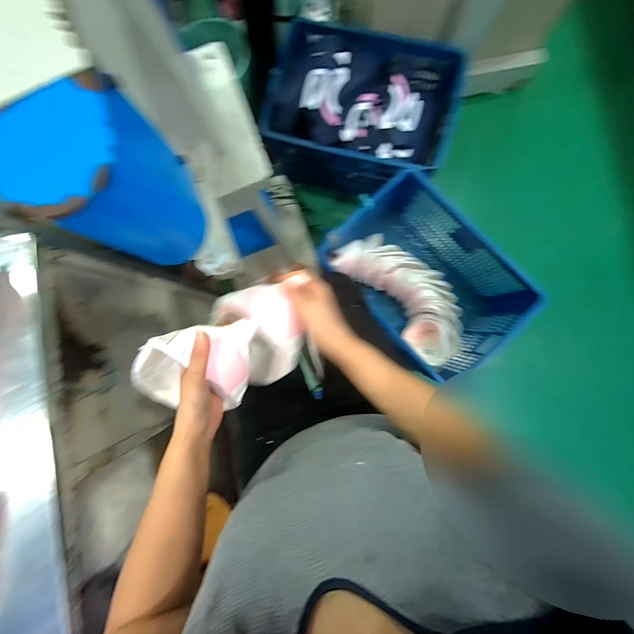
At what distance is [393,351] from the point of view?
2.723 ft

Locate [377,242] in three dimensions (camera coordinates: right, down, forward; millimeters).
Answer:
(236, -292, 1097)

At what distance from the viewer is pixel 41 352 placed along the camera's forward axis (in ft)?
1.347

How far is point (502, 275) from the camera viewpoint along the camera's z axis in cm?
90.8

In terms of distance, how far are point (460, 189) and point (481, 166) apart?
0.196 metres

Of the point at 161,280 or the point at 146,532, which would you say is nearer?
the point at 146,532

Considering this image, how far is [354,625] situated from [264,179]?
1.950ft

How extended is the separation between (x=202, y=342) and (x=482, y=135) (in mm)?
2006

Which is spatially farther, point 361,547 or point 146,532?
point 146,532

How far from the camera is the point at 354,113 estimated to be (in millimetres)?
913

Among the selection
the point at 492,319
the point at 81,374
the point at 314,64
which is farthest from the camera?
the point at 492,319

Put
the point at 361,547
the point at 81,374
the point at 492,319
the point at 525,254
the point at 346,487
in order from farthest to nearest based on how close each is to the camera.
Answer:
1. the point at 525,254
2. the point at 492,319
3. the point at 81,374
4. the point at 346,487
5. the point at 361,547

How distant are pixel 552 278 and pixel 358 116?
1.211 metres

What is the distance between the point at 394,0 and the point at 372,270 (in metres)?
0.887

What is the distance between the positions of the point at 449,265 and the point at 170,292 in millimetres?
981

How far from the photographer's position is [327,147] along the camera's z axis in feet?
3.023

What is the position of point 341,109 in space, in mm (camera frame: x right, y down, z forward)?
(76, -643, 865)

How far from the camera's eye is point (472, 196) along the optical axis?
1822 mm

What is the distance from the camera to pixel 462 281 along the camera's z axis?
1098 millimetres

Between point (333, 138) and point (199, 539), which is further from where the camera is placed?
point (333, 138)

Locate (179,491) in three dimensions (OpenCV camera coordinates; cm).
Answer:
(-15.9, 20.2, 32.4)

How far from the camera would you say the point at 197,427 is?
334 millimetres

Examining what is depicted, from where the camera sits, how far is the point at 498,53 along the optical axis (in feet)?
4.571
